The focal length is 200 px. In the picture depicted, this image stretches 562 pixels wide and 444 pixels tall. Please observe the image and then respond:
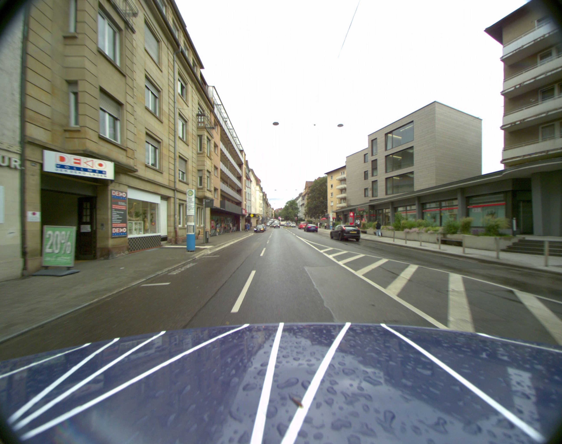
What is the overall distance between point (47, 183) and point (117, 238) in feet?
10.3

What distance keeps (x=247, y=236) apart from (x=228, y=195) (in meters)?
9.68

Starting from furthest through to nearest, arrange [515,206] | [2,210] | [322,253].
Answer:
[515,206], [322,253], [2,210]

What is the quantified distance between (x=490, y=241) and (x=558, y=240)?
3267 mm

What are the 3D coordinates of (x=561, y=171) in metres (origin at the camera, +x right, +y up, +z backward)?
(15.86, 2.97, -11.19)

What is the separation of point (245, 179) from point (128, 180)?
33898mm

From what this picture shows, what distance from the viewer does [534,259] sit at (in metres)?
8.89

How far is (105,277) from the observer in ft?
21.3

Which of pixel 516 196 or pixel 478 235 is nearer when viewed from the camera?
pixel 478 235

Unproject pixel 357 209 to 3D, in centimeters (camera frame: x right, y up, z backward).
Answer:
(1403, 277, -3653)

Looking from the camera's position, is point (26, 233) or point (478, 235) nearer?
point (26, 233)

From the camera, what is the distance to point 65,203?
8535 millimetres

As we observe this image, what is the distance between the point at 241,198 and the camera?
3962 centimetres

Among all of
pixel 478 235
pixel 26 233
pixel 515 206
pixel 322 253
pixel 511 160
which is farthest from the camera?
pixel 511 160

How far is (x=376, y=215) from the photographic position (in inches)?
1260

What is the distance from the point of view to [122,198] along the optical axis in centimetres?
939

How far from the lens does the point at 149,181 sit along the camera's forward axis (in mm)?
11217

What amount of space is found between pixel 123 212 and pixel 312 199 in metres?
67.0

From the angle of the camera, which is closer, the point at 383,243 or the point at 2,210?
the point at 2,210

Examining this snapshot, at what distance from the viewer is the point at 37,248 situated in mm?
6073

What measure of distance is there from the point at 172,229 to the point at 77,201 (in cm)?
562

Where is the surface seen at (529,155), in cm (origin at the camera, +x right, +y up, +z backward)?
(1846, 515, -1473)

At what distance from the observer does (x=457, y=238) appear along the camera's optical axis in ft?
44.0
